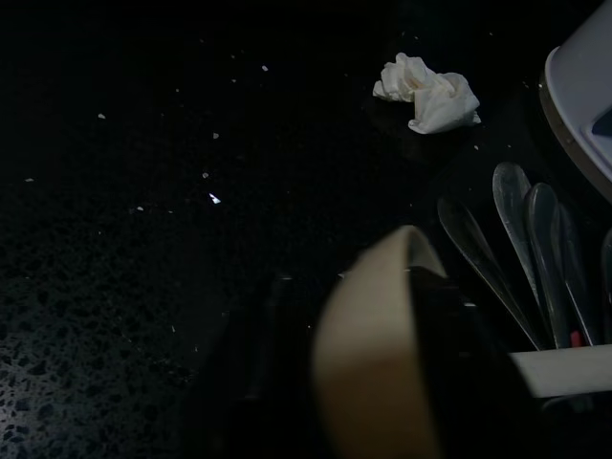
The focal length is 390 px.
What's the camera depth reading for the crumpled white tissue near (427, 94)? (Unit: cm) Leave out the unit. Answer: 24.1
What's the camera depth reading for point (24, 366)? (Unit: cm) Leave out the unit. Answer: 12.1
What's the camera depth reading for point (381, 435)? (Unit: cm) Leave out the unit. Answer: 7.2
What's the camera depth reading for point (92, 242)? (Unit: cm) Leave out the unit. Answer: 14.8
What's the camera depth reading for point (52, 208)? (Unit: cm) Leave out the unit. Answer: 15.0
